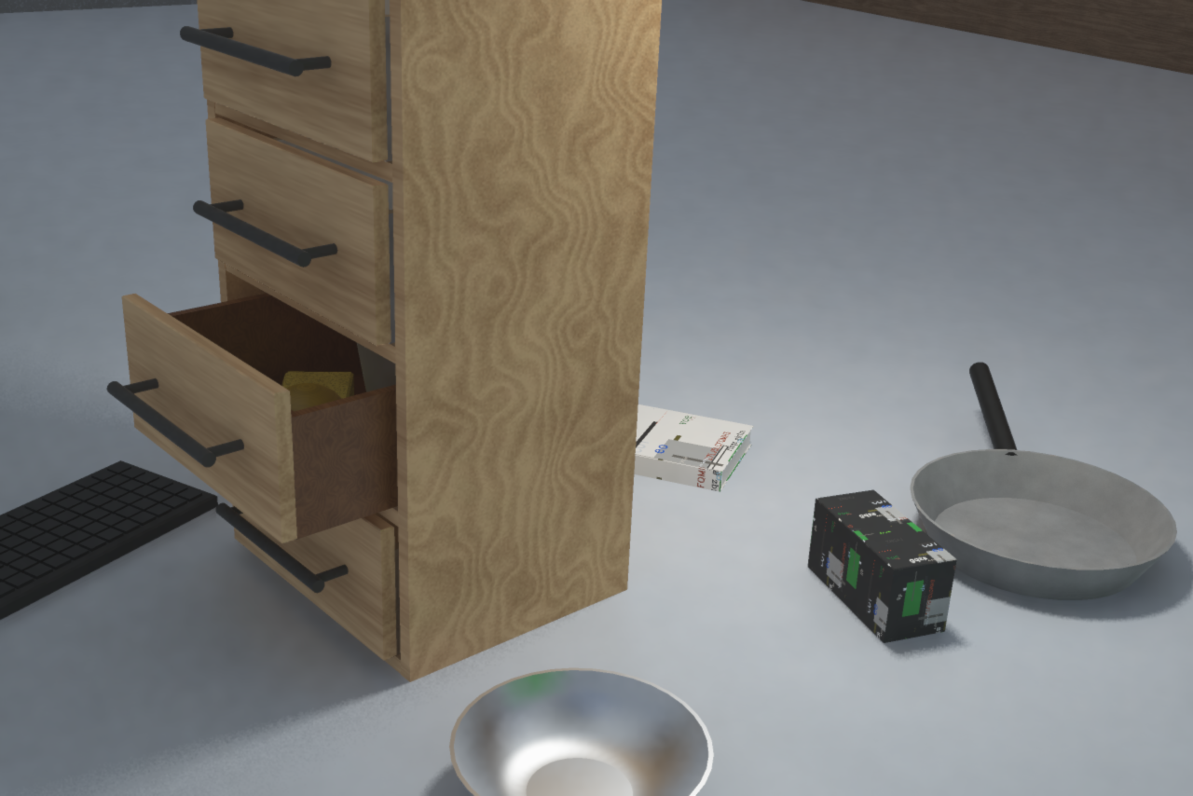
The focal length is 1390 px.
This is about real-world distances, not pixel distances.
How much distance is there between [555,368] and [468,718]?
27.1 cm

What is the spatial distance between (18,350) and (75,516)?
0.484 m

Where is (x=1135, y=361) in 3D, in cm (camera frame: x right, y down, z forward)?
(69.1, -4.7, 178.2)

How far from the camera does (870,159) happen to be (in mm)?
2750

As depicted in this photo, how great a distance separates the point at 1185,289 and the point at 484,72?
1.480 meters

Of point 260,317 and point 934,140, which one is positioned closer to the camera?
point 260,317

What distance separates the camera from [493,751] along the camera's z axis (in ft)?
3.198

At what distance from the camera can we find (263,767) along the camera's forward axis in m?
0.974

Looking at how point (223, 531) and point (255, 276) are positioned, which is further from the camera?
point (223, 531)

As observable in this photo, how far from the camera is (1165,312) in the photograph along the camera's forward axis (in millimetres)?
1963

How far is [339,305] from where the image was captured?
99.7 cm

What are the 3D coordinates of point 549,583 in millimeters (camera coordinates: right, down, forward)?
(-39, 152, 1143)

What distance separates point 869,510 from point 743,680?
0.699 feet

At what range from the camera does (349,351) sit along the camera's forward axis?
48.91 inches

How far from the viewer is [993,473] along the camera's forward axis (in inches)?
55.18

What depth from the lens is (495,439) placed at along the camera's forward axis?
105.0cm

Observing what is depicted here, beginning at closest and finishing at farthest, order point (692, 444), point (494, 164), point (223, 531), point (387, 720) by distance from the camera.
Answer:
1. point (494, 164)
2. point (387, 720)
3. point (223, 531)
4. point (692, 444)
